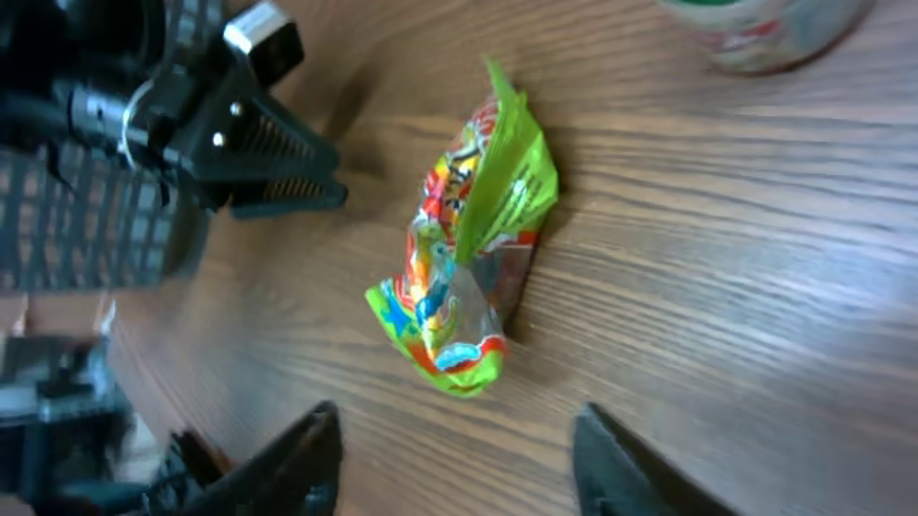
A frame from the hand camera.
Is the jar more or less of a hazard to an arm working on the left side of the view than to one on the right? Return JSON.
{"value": "less"}
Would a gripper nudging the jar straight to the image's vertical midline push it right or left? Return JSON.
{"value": "left"}
